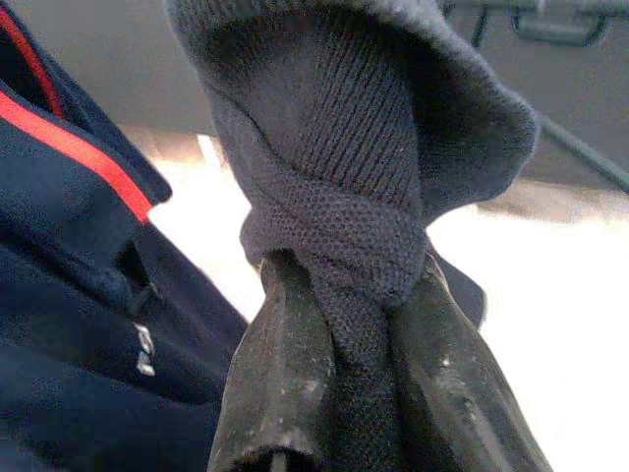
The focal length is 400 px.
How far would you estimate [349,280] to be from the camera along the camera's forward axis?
0.207 feet

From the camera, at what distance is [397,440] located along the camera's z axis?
0.061m

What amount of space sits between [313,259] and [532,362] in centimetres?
88.9

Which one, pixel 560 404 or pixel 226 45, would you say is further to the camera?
pixel 560 404

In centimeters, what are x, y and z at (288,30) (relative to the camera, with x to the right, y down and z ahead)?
(-0.5, -3.5, 6.8)

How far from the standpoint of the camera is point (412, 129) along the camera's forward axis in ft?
0.219

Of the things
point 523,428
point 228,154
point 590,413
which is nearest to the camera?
point 523,428

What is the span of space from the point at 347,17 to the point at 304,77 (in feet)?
0.038

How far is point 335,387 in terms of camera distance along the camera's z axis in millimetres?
58

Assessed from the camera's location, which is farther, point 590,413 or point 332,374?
point 590,413

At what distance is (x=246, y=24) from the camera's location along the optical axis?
70mm

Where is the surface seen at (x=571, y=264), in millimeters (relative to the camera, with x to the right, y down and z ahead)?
(589, 64, 923)

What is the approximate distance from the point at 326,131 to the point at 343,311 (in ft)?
0.095

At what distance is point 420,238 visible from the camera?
0.216 feet

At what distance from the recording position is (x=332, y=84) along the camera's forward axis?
0.064 metres

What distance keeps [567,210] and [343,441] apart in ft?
3.767

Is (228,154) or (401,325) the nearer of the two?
(401,325)

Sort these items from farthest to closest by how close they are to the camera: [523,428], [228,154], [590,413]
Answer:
[590,413]
[228,154]
[523,428]

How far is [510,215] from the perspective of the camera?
3.331 ft

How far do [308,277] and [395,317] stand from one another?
0.053ft

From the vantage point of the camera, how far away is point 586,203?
102.5 cm

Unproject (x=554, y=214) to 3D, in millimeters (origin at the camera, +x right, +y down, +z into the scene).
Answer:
(601, -55, 1009)

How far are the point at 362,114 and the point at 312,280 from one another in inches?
1.11
